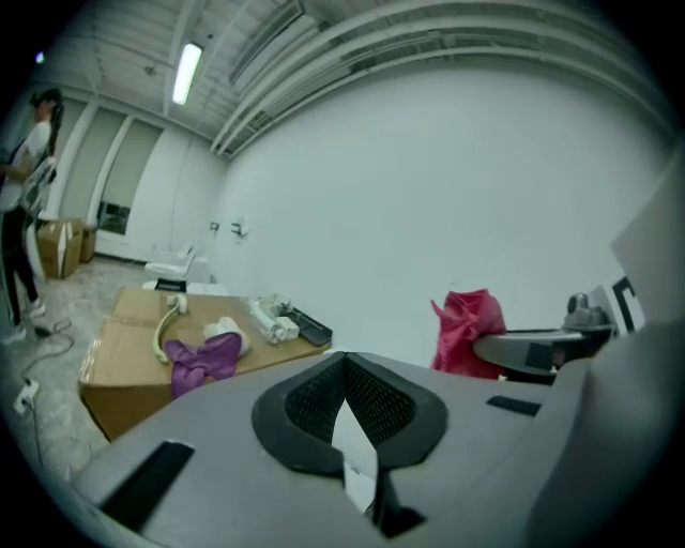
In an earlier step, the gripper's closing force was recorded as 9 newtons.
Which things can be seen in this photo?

The view includes a gripper, cardboard boxes, a purple cloth, a pinkish-red cloth, a white chair, a person, a ceiling light and cables on the floor.

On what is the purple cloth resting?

On a cardboard box.

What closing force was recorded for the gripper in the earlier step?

The recorded closing force was 9 newtons.

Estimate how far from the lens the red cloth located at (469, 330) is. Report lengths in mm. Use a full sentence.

The camera sees the red cloth located at (469, 330) at a depth of 117 millimetres.

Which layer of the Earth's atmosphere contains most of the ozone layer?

The stratosphere contains most of the ozone layer.

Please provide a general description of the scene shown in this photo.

The photo shows a wide-angle view of an indoor room with white walls, exposed ceiling beams and a bright ceiling light. A cardboard box with various items on top stands beyond the gripper, and a bright pinkish-red cloth is visible to the right. A person stands at the far left, near windows and more cardboard boxes.

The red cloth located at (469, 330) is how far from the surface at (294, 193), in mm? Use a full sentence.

Measured point to point, the surface at (294, 193) and the red cloth located at (469, 330) are 1204 millimetres apart.

